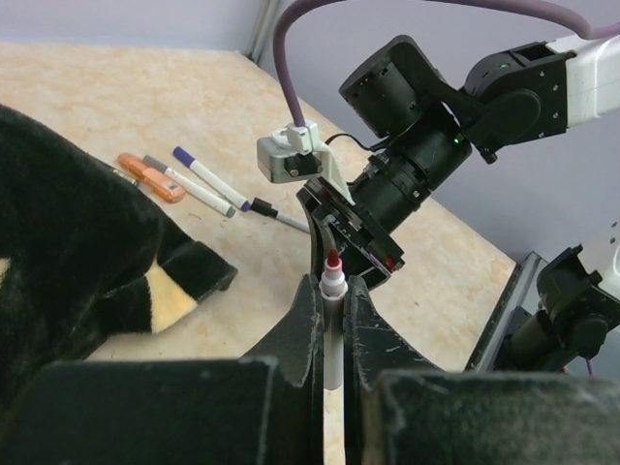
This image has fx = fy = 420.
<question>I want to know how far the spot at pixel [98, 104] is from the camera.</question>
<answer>Around 55.0 centimeters.</answer>
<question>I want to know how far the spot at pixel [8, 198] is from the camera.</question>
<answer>Around 19.6 centimeters.</answer>
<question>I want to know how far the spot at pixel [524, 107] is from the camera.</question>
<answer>Around 29.8 centimeters.</answer>
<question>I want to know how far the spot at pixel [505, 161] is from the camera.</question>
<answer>Around 73.5 centimeters.</answer>
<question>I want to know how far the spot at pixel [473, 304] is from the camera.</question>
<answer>Around 55.7 centimeters.</answer>
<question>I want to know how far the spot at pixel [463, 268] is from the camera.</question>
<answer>Around 61.2 centimeters.</answer>
